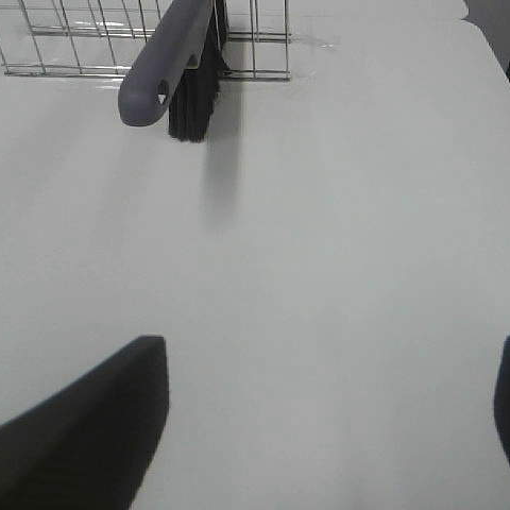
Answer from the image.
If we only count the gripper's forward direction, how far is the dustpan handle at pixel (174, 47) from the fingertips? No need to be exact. 316mm
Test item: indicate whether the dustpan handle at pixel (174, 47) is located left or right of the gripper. Left
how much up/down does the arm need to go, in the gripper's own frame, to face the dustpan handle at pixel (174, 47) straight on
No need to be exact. 62mm up
